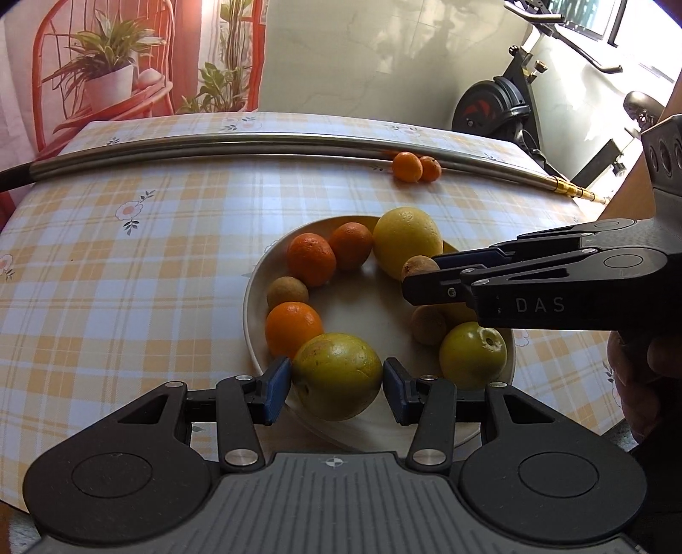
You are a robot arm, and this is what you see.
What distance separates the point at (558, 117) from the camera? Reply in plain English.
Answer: The depth at the point at (558, 117) is 100.5 cm.
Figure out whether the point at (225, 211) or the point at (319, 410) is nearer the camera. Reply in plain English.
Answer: Checking the point at (319, 410) against the point at (225, 211), the one with less depth is the point at (319, 410).
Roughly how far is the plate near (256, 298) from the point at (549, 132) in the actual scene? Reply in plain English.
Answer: In the real scene, the plate near (256, 298) and the point at (549, 132) are separated by 149.9 cm, point to point.
